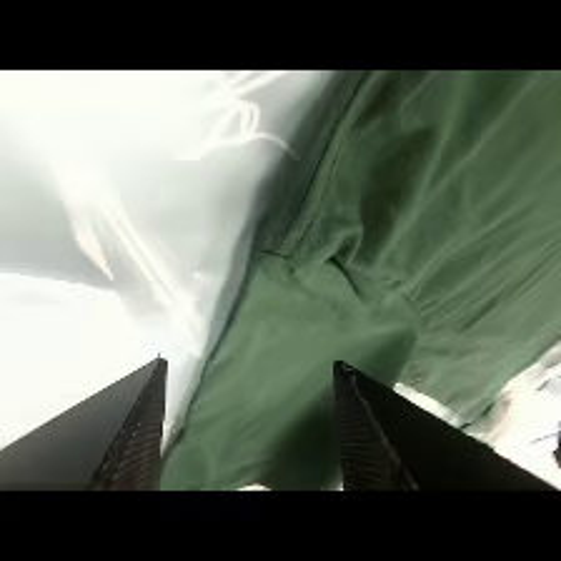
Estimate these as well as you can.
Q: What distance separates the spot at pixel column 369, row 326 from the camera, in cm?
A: The spot at pixel column 369, row 326 sits about 31.0 cm away.
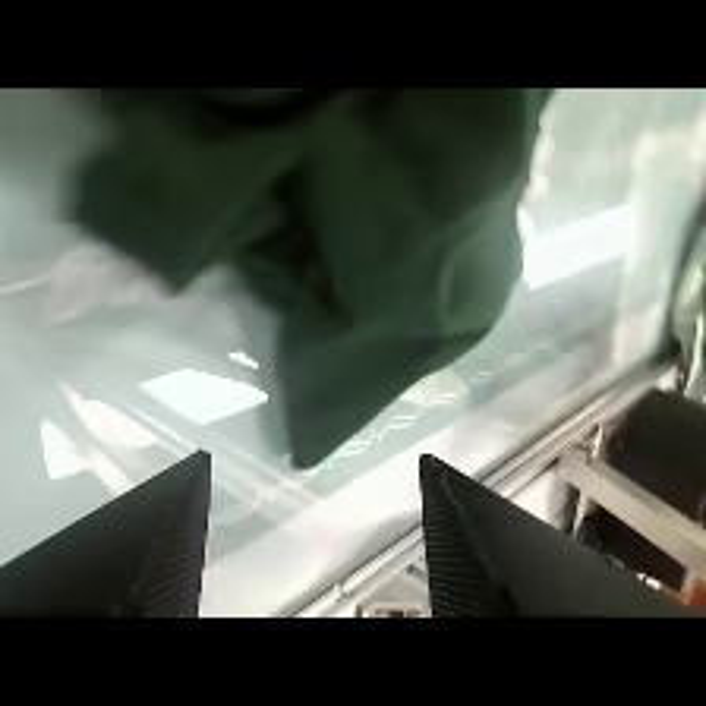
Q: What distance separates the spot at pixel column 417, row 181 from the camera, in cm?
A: The spot at pixel column 417, row 181 sits about 29.8 cm away.
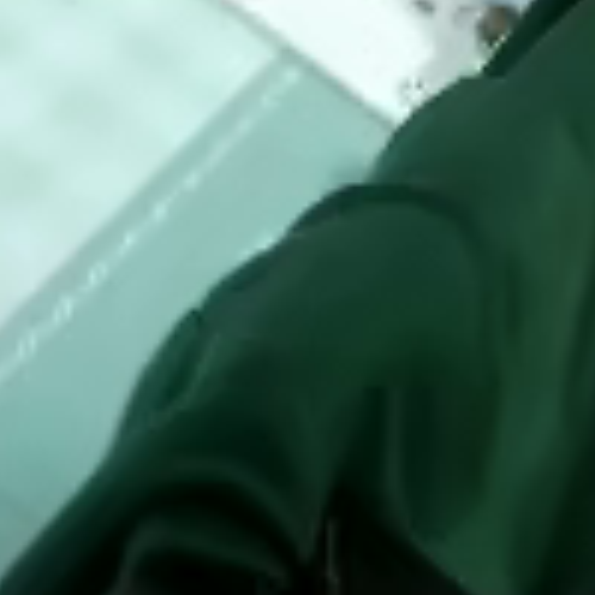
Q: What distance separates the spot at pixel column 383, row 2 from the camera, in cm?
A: The spot at pixel column 383, row 2 sits about 102.2 cm away.
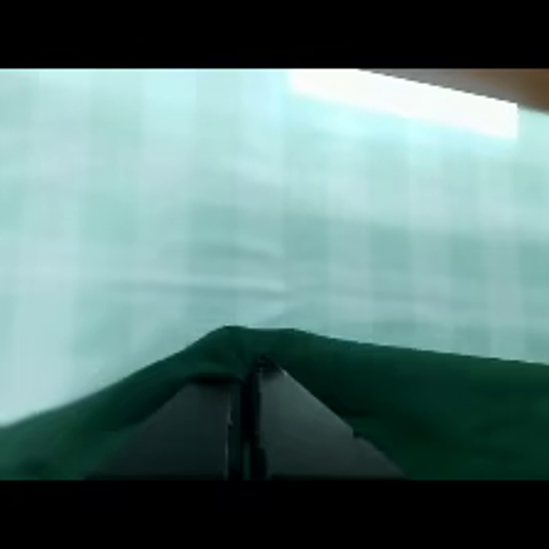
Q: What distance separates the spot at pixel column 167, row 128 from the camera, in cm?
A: The spot at pixel column 167, row 128 sits about 44.5 cm away.
